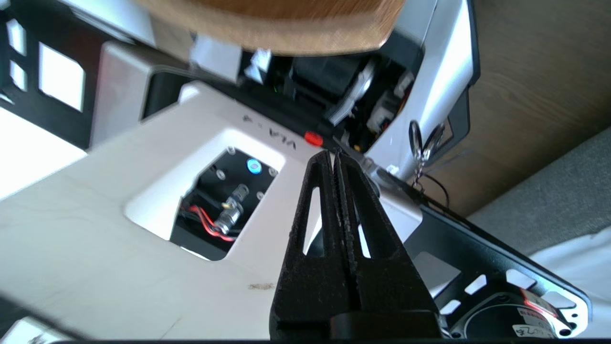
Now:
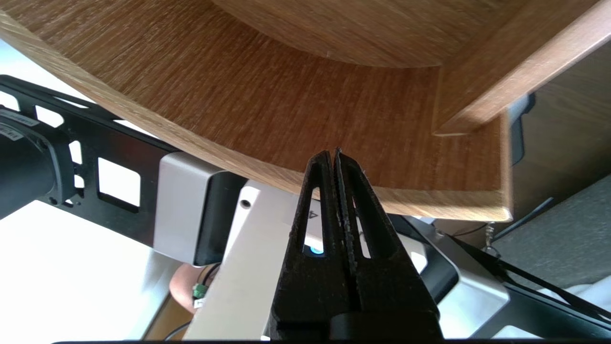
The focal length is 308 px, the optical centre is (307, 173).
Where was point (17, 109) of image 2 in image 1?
out of view
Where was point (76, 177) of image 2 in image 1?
[14, 65]
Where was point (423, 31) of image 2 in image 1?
out of view
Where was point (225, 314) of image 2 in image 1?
[131, 152]
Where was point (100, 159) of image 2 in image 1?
[41, 45]
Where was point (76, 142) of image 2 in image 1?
[16, 25]
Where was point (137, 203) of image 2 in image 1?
[78, 104]
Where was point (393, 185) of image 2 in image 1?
[292, 19]
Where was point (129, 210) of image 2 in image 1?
[69, 111]
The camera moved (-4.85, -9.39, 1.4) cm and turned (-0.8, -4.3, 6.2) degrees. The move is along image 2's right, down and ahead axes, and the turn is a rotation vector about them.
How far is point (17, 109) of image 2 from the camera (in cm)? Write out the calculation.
Match in image 1: out of view, so can't triangulate
Depth by eye ~ 31.7 cm
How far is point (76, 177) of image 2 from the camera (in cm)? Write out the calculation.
Match in image 1: (14, 65)
Lens distortion: small
With the camera's turn undone = (14, 65) rotated by (0.8, 4.3, -6.2) degrees = (45, 97)
Parallax in y = 97 - 177 = -80 px
Pixels from centre = 97 - 173 = -76 px
Depth = (focal length * move down - pixels from centre * move ahead) / parallax = (308 * (-9.39) - (-76) * 1.4) / (-80) = (-2892.12 - (-106.4)) / (-80) = -2785.72 / (-80) = 34.8 cm
